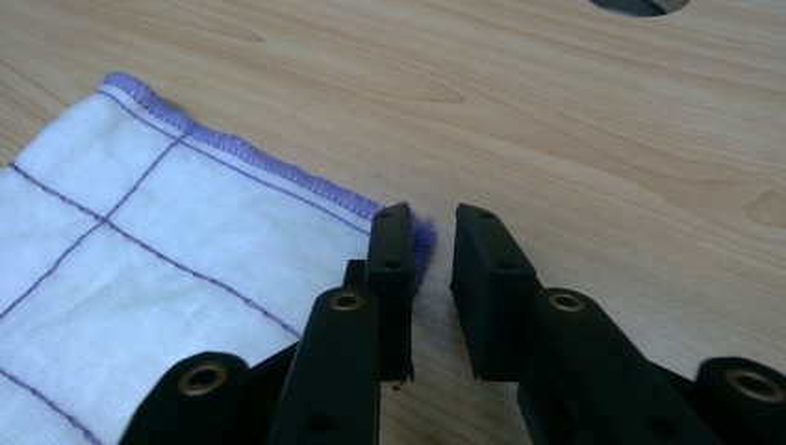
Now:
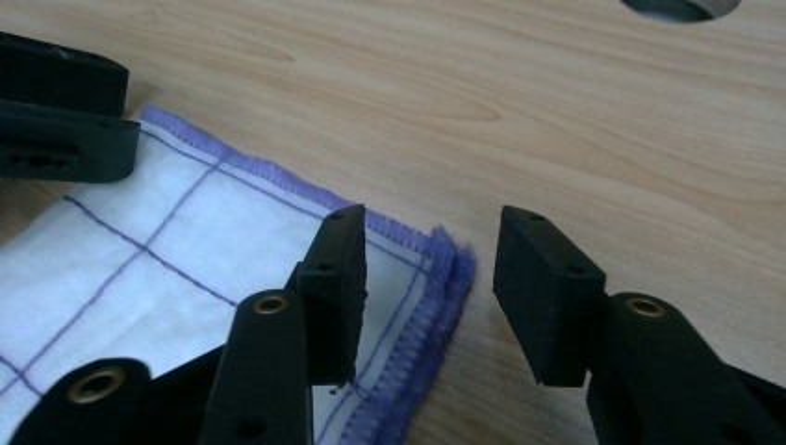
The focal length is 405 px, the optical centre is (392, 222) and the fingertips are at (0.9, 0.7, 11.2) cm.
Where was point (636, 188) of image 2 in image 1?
[590, 167]
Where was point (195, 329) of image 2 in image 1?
[156, 297]
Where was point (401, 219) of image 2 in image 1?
[365, 194]
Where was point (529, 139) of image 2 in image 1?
[491, 121]
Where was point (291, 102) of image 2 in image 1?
[260, 81]
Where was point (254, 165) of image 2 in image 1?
[221, 140]
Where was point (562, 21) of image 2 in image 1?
[527, 11]
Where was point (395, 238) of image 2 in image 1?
[360, 212]
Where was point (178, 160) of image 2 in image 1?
[140, 129]
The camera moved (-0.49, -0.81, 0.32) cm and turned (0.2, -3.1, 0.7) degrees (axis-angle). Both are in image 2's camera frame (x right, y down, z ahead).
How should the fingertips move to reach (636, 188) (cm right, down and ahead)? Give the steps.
In image 1: (590, 167)
Lens distortion: small
With the camera's turn undone = (590, 167) rotated by (-0.2, 3.1, -0.7) degrees = (617, 164)
Parallax in y = 164 − 188 = -24 px
Pixels from centre = 164 − 222 = -58 px
Depth = (focal length × move down − pixels from centre × move ahead) / parallax = (405 × (-0.81) − (-58) × 0.32) / (-24) = (-328.05 − (-18.56)) / (-24) = -309.49 / (-24) = 12.9 cm
Right of the camera = (x − centre x) × depth / focal length = (636 − 392) × 12.9 / 405 = 7.8 cm
Down from the camera = (y − centre y) × depth / focal length = (188 − 222) × 12.9 / 405 = -1.1 cm
Offset = (right, down, depth) − fingertips = (7.8, -1.1, 12.9) − (0.9, 0.7, 11.2) = (6.9, -1.8, 1.7) cm
Would closing now pinch that exact spot? no
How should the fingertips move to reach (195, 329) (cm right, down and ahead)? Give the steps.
In image 1: (156, 297)
Lens distortion: small
With the camera's turn undone = (156, 297) rotated by (-0.2, 3.1, -0.7) degrees = (185, 299)
Parallax in y = 299 − 329 = -30 px
Pixels from centre = 299 − 222 = 77 px
Depth = (focal length × move down − pixels from centre × move ahead) / parallax = (405 × (-0.81) − 77 × 0.32) / (-30) = (-328.05 − 24.64) / (-30) = -352.69 / (-30) = 11.8 cm
Right of the camera = (x − centre x) × depth / focal length = (195 − 392) × 11.8 / 405 = -5.7 cm
Down from the camera = (y − centre y) × depth / focal length = (329 − 222) × 11.8 / 405 = 3.1 cm
Offset = (right, down, depth) − fingertips = (-5.7, 3.1, 11.8) − (0.9, 0.7, 11.2) = (-6.6, 2.4, 0.6) cm
Would closing now pinch that exact spot? no
